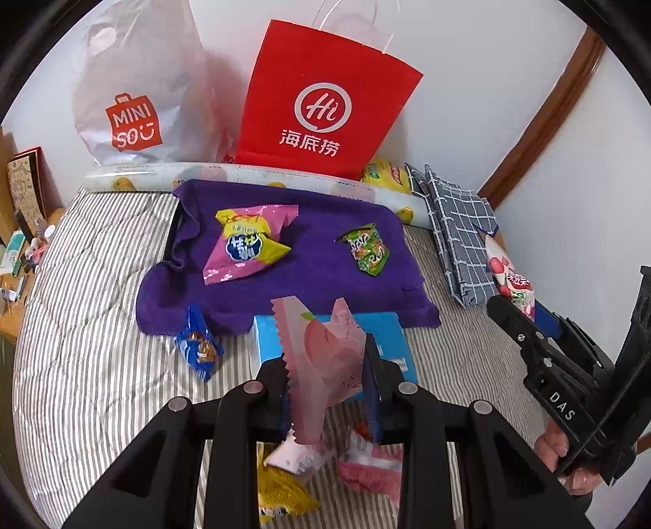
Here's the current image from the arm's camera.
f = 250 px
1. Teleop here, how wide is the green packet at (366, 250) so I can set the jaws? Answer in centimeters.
About 5.0 cm, judging by the image.
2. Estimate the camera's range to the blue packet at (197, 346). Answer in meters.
Approximately 0.196 m.
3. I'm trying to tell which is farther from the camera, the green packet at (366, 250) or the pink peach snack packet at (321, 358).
That would be the green packet.
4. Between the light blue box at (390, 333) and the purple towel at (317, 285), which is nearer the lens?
The light blue box is in front.
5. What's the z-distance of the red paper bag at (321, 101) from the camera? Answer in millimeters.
I'd estimate 300 mm.
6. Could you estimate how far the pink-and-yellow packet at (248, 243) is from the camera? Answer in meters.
It's about 0.257 m away.
